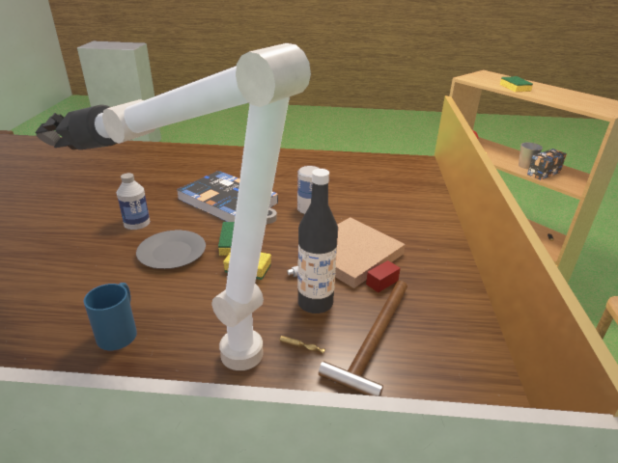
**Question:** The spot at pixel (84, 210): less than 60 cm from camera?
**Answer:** no

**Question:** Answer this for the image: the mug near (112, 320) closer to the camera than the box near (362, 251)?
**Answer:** yes

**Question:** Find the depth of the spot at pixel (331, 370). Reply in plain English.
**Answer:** Somewhere near 79.8 cm.

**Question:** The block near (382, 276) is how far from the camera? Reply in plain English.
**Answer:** Approximately 100.6 cm.

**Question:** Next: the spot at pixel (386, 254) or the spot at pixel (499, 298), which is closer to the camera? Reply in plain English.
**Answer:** Closer: the spot at pixel (499, 298)

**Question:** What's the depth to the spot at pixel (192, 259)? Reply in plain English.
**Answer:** Looks like 107.6 cm.

